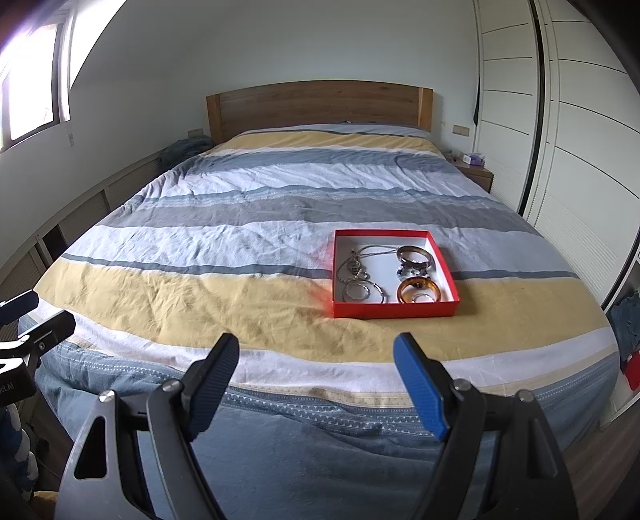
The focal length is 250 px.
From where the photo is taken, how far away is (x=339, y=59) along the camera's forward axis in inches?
54.11

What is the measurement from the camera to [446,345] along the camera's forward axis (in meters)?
0.310

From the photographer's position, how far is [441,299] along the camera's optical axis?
38.4cm

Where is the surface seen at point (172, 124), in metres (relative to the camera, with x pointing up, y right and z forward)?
(1.345, -1.344, 1.695)

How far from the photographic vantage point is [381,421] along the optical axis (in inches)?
9.24

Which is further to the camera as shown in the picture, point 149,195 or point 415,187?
point 149,195

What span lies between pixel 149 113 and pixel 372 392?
232.3 centimetres

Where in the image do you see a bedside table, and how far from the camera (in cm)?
(474, 170), 151.5 cm

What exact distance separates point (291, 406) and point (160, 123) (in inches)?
92.66

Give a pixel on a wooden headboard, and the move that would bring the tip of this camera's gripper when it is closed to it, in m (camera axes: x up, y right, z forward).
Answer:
(320, 102), offset (1.331, 0.027, 1.462)

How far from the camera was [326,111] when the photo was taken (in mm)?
1632

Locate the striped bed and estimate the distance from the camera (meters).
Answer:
[240, 256], 0.491 meters

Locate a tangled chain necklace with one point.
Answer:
(354, 264)

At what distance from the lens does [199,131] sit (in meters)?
1.781

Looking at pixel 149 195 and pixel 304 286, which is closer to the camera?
pixel 304 286

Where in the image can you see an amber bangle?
[419,290]

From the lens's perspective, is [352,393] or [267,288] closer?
[352,393]

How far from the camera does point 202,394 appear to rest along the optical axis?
71 mm

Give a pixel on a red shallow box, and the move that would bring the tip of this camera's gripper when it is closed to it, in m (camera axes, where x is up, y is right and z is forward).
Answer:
(394, 309), offset (-0.023, 0.114, 0.221)

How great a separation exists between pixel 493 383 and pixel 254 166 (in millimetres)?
1199

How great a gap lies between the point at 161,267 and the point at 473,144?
2.425 m

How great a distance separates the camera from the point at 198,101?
1585 mm

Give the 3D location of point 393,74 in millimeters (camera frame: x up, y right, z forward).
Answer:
(1538, 599, 1412)
